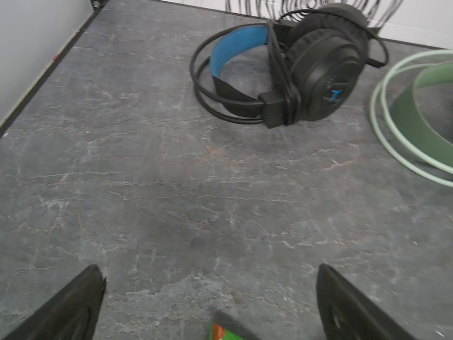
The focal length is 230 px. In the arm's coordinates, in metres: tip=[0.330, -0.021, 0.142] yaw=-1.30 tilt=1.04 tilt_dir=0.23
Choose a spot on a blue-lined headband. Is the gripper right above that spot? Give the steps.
Blue-lined headband: at (235, 43)
Where the gripper would land: (198, 290)
Error right in the picture ≈ 0.050 m
Error up in the picture ≈ 0.292 m
Picture right, in the arm's axes = (cos(yaw), sin(yaw)) = (cos(-1.30), sin(-1.30)) = (0.267, -0.964)
Picture up, in the arm's axes = (-sin(yaw), cos(yaw)) = (0.964, 0.267)
Move = error right · picture right + error up · picture up = 0.050 · (0.267, -0.964) + 0.292 · (0.964, 0.267) = (0.295, 0.030) m
Target = tip + move = (0.330, -0.021) + (0.295, 0.030) = (0.625, 0.009) m
Distance to move = √(0.295² + 0.030²) = 0.297 m
Lined up (within 0.02 m)? 0.297 ≥ 0.02, so no
